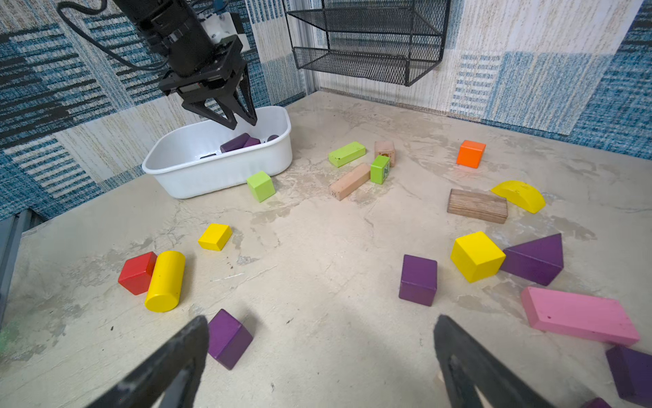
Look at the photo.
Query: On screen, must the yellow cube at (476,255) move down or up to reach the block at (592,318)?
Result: down
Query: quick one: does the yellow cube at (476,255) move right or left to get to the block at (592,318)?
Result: right
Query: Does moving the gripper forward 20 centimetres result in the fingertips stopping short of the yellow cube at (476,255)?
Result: nope
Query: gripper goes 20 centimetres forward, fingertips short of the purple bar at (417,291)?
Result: nope
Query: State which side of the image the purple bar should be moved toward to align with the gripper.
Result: left
